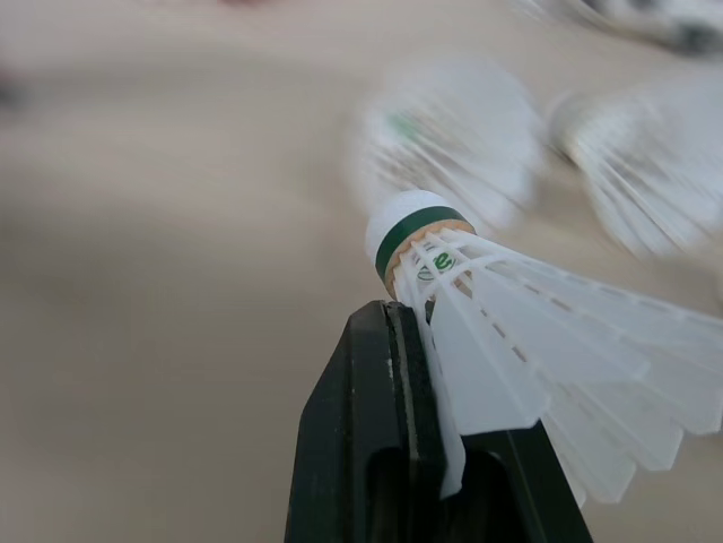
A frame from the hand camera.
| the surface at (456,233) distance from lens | 4 inches |
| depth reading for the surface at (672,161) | 7 inches |
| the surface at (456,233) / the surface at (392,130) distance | 4 inches |
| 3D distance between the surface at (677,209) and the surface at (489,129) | 3 inches |
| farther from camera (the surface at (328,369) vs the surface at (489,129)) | the surface at (489,129) |
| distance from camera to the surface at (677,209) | 7 inches |
